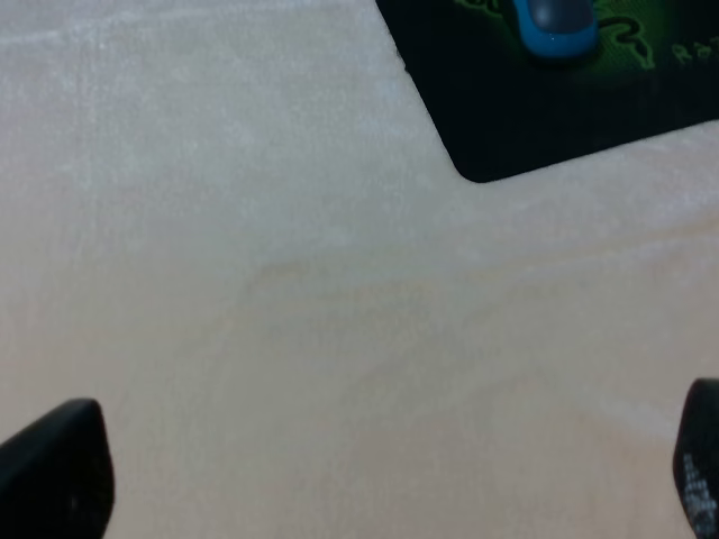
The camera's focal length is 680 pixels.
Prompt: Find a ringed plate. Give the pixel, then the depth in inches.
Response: I can't find the ringed plate in this picture.

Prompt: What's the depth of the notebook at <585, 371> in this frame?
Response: The camera can't see the notebook from here.

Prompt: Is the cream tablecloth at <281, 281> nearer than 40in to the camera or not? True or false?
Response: true

